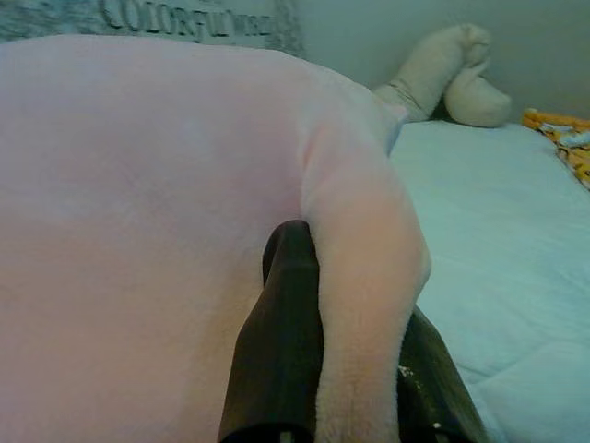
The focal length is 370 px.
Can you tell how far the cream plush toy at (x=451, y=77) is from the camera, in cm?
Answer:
117.1 cm
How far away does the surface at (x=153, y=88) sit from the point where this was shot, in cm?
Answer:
11.9 cm
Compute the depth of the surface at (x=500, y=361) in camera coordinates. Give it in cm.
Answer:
33.9 cm
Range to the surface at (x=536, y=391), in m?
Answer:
0.317 m
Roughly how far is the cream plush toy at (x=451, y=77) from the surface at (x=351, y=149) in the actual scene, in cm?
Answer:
124.6 cm
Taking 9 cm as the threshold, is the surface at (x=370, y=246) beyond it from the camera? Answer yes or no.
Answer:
no
